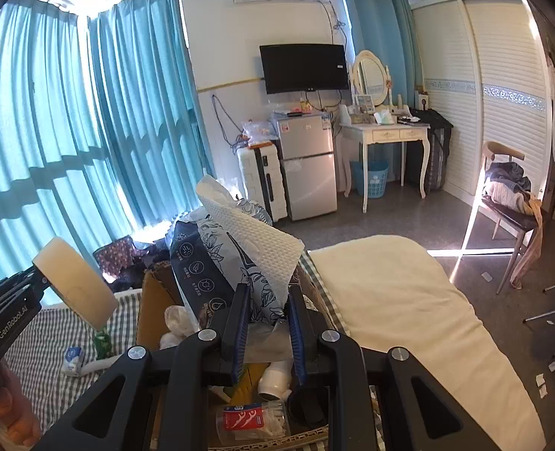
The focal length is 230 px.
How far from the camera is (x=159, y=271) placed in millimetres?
321

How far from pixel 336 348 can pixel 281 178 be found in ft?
5.300

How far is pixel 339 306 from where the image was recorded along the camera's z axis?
395 mm

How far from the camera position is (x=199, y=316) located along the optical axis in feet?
0.398

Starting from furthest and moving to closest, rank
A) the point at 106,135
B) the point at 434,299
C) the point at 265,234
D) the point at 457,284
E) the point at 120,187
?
the point at 120,187, the point at 106,135, the point at 457,284, the point at 434,299, the point at 265,234

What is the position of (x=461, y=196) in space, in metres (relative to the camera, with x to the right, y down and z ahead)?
(1.835, -0.296, 1.762)

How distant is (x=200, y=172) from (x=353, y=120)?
1376 mm

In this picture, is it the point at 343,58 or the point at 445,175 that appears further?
the point at 445,175

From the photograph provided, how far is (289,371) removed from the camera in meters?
0.273

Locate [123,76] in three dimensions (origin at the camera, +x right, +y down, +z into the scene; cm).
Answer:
(-131.4, -130.7, 136.9)

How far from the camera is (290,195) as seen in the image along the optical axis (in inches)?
68.14

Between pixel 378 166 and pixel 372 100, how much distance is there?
1.993 feet

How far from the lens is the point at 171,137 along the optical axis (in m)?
1.747

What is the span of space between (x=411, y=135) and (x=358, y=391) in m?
2.060

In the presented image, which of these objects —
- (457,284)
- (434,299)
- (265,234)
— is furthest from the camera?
(457,284)

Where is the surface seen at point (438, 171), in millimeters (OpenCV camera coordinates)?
(1584, -538, 1834)

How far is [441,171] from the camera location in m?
1.837

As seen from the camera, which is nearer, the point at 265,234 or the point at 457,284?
the point at 265,234

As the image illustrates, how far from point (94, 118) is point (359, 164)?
2.389m

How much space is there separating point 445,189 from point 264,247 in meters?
2.598

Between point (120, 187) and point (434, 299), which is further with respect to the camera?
point (120, 187)

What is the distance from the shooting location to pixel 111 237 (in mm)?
1609

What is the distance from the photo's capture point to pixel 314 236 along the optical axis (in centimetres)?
166.5
